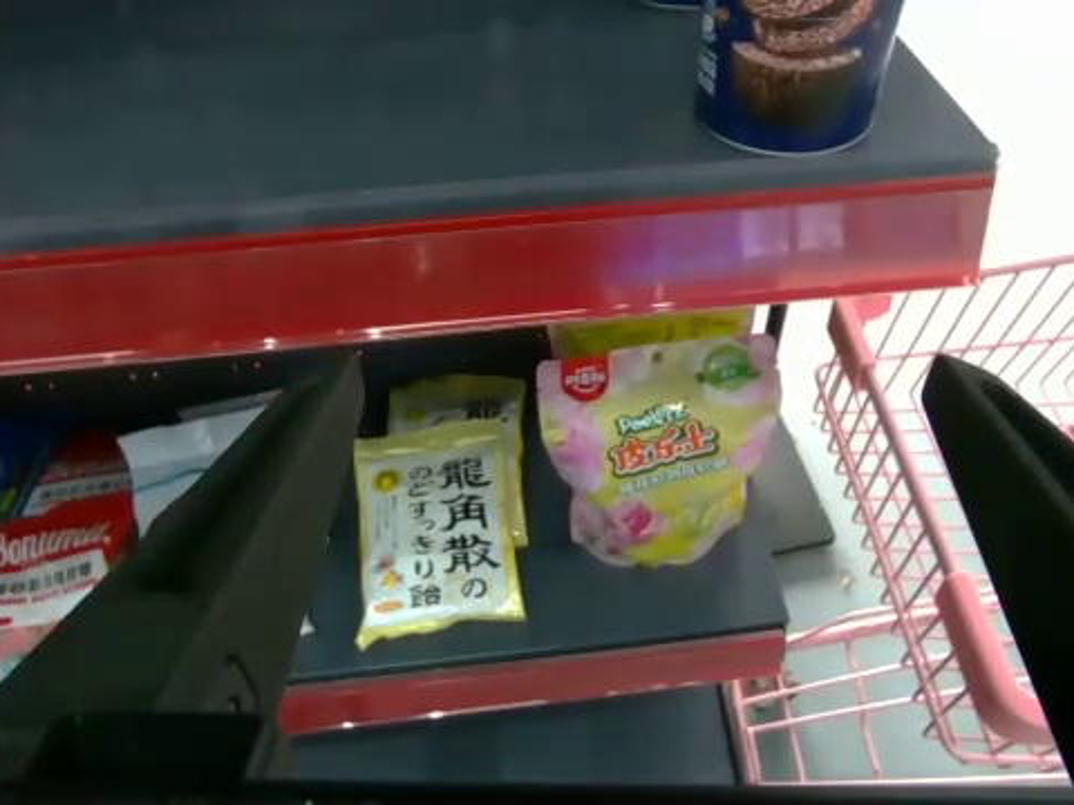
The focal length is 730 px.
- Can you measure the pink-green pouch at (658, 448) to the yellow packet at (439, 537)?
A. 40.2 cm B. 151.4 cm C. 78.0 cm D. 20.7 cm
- D. 20.7 cm
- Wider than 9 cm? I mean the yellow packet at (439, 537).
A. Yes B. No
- A. Yes
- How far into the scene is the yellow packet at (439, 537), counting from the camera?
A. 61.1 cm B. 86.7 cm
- A. 61.1 cm
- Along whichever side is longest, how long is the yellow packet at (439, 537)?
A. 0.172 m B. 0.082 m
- A. 0.172 m
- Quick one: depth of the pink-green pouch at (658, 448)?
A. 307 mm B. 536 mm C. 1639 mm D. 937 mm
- B. 536 mm
